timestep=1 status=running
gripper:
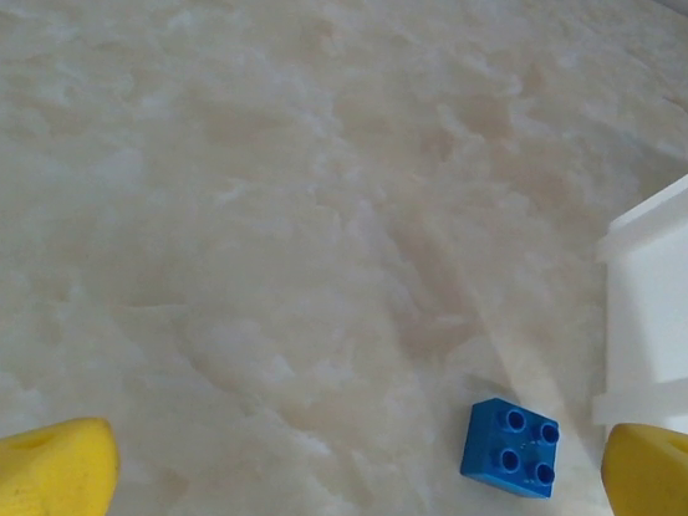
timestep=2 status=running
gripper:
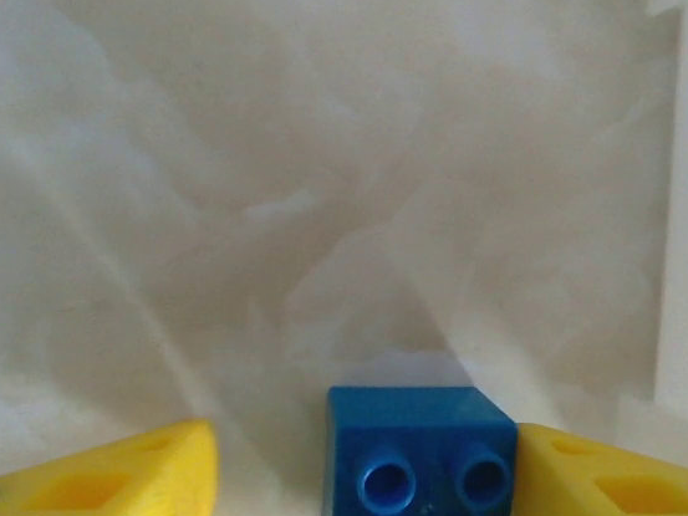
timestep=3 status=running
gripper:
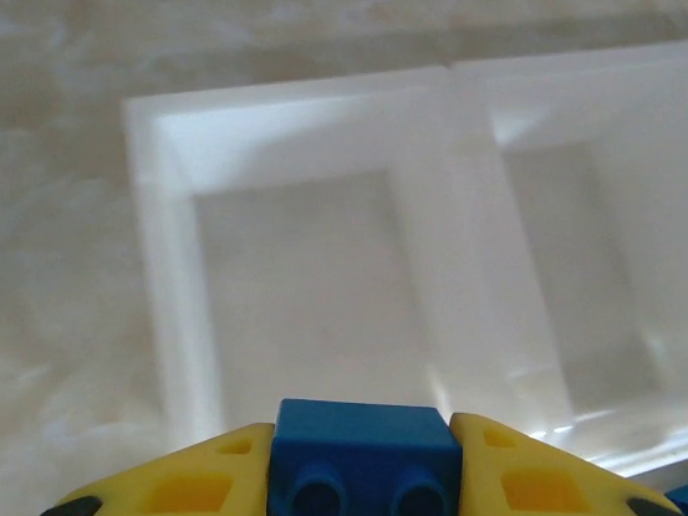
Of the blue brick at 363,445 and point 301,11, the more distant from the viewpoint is point 301,11.
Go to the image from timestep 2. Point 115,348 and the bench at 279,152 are 1.9 inches apart.
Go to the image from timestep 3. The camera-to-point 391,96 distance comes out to 7.3 inches.
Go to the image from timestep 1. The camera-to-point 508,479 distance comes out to 7.5 inches.
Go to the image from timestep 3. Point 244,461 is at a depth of 2.9 inches.
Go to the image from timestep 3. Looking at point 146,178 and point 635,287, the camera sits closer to point 146,178.
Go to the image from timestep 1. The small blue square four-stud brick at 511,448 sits 7.7 inches from the camera.
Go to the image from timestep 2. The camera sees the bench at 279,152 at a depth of 3.7 inches.
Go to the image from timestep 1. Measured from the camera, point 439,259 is 9.6 inches away.
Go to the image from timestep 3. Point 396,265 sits 9.8 inches from the camera.
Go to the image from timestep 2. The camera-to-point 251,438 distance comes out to 3.8 inches.
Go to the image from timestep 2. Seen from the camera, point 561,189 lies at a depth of 3.9 inches.
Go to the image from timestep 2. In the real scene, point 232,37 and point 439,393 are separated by 3.1 inches, point to point.
